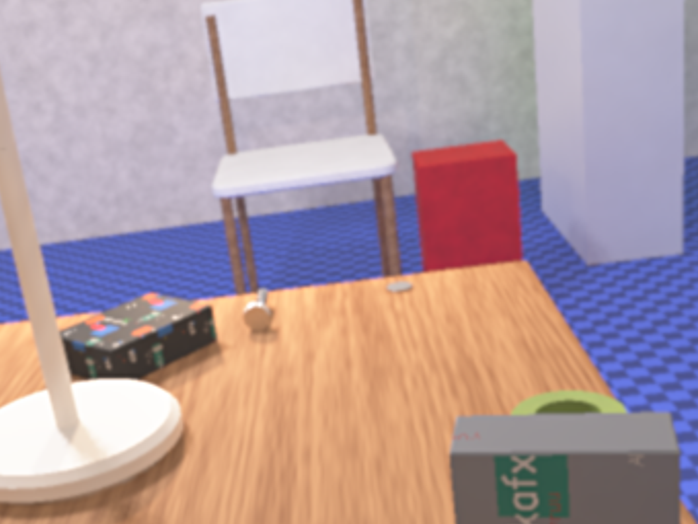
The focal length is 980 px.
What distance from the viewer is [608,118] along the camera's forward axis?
107.72 inches

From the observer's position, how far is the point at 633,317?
8.031 feet

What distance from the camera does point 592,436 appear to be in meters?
0.318

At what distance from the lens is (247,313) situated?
0.691 meters

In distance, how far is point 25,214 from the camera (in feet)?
1.631

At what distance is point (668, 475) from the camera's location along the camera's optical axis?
0.307 m

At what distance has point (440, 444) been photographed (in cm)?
50.3

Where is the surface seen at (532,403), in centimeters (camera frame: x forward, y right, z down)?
(49.3, 9.2, 7.1)

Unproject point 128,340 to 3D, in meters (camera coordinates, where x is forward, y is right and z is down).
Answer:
(0.628, -0.143, 0.050)

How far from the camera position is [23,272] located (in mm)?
504

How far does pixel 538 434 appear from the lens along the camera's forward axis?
0.324 meters
